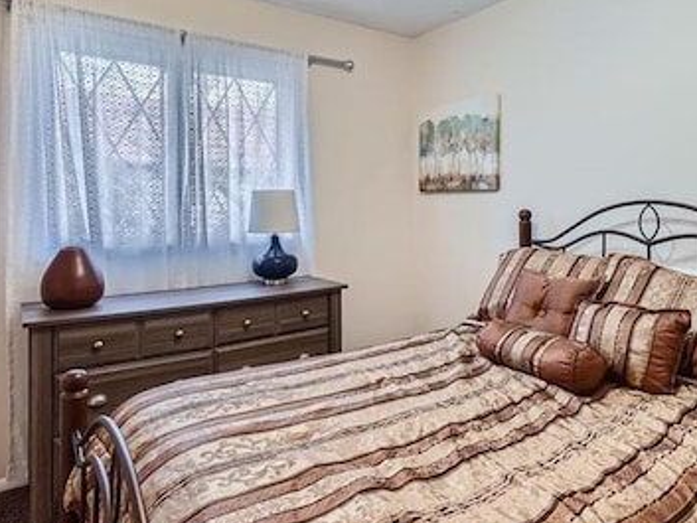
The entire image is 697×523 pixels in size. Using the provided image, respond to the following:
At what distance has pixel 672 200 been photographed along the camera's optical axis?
224cm

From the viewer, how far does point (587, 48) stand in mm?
2564

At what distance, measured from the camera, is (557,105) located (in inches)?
108

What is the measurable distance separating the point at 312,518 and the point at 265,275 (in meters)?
2.11

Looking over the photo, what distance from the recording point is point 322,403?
171 cm

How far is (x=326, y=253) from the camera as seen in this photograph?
3.61m

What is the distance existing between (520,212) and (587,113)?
0.67m

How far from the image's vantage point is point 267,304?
2884 millimetres

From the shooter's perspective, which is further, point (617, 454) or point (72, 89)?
point (72, 89)

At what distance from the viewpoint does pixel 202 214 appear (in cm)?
312

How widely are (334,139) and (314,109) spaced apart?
237 mm

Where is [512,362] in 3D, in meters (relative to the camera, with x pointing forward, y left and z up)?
(1.93, -0.62, -0.37)

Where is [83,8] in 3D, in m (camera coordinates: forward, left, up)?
(2.75, 1.32, 1.29)

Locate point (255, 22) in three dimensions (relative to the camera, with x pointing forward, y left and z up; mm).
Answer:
(3232, 558, 1493)

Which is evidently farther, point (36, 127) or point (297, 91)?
point (297, 91)

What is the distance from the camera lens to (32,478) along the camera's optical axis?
2365mm

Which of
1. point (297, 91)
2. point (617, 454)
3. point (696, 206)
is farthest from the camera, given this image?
point (297, 91)

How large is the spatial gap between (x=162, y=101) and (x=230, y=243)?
875 millimetres

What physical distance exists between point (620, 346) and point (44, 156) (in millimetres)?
2693

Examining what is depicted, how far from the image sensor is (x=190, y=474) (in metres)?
1.31

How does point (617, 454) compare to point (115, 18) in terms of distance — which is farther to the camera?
point (115, 18)

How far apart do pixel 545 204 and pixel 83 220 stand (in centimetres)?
244

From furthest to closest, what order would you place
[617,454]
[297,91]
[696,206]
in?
[297,91]
[696,206]
[617,454]
